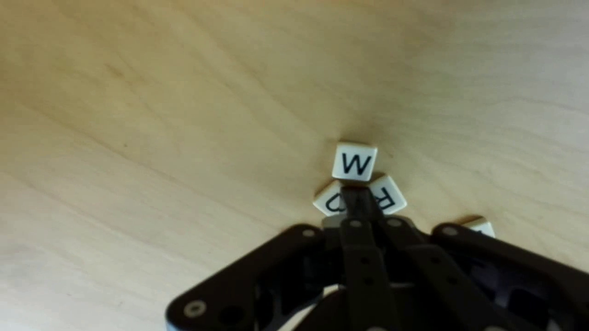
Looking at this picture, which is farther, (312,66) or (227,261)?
(227,261)

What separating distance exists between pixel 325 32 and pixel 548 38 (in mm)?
85

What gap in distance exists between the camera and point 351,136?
15.7 centimetres

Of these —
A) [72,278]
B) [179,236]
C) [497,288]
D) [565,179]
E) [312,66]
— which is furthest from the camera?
[72,278]

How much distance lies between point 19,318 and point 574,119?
1.243ft

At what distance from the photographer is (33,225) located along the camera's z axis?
0.204 meters

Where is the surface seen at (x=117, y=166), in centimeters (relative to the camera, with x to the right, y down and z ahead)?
(-9.3, -0.1, 17.5)

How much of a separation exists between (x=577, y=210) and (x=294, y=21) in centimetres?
16.7

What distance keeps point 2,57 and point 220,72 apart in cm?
9.7

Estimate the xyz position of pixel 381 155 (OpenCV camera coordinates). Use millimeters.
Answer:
(40, -6, 161)

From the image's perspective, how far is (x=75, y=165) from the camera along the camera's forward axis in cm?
17.7

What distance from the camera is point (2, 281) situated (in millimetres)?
237

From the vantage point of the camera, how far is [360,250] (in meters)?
0.103

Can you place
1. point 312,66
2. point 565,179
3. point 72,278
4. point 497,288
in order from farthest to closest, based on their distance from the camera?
point 72,278 → point 565,179 → point 312,66 → point 497,288

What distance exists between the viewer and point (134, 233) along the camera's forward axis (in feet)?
0.660

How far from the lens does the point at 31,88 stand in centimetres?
15.5

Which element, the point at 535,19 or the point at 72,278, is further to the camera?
the point at 72,278

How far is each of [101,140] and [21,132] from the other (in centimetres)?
4.1

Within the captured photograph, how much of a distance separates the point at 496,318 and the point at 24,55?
19.6 cm

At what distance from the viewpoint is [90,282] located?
22.9 cm

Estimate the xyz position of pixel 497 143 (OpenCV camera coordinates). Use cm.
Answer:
(9.1, -1.1, 15.4)

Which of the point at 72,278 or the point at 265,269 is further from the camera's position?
the point at 72,278

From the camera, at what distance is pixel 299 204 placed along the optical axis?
7.09 inches
